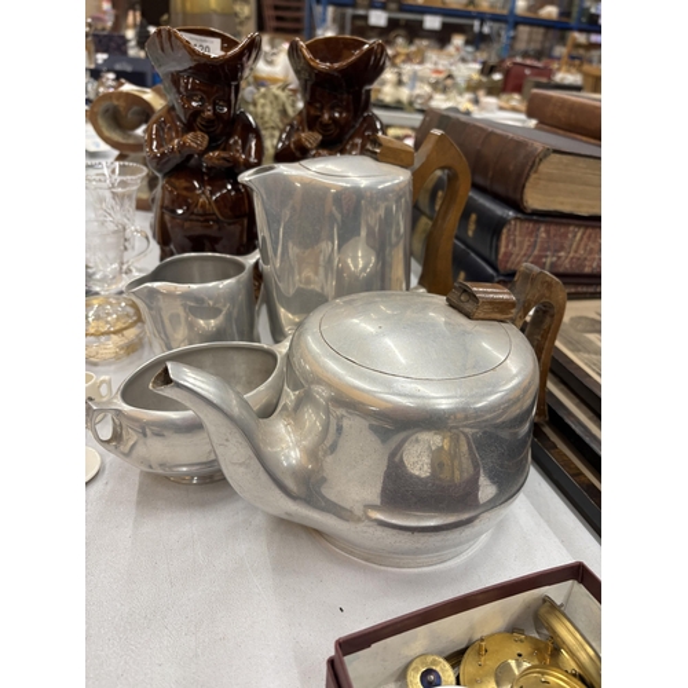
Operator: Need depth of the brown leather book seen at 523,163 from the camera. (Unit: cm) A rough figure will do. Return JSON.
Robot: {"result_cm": 75}
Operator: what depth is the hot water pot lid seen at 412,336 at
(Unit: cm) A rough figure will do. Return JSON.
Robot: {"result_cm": 53}
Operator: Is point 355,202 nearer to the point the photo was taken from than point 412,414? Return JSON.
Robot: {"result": false}
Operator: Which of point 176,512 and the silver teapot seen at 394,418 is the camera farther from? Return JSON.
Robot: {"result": "point 176,512"}
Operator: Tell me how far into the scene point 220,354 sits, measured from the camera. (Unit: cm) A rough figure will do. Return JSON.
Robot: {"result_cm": 63}
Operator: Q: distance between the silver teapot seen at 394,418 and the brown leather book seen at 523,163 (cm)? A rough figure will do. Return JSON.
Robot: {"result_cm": 35}
